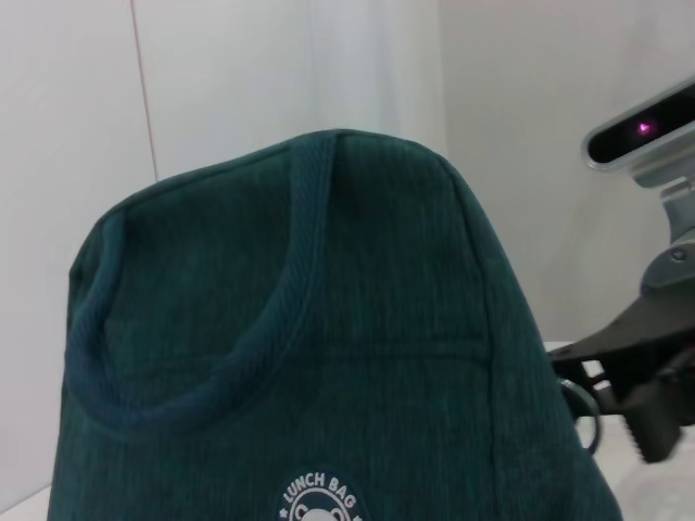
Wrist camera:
closer to camera: the spot at (x=241, y=28) or the spot at (x=61, y=242)?
A) the spot at (x=61, y=242)
B) the spot at (x=241, y=28)
-> A) the spot at (x=61, y=242)
depth of the spot at (x=530, y=272)
A) 286 in
B) 134 in
C) 63 in
D) 29 in
-> C) 63 in
Looking at this photo, what's the depth of the spot at (x=303, y=89)?
A) 69 in
B) 34 in
-> B) 34 in
Tell me how far it is between the spot at (x=530, y=272) and the spot at (x=303, y=89).
A) 18 in
B) 9 in
C) 36 in
-> C) 36 in
What's the camera depth reading for the spot at (x=129, y=100)?
A) 22 in
B) 41 in
-> A) 22 in
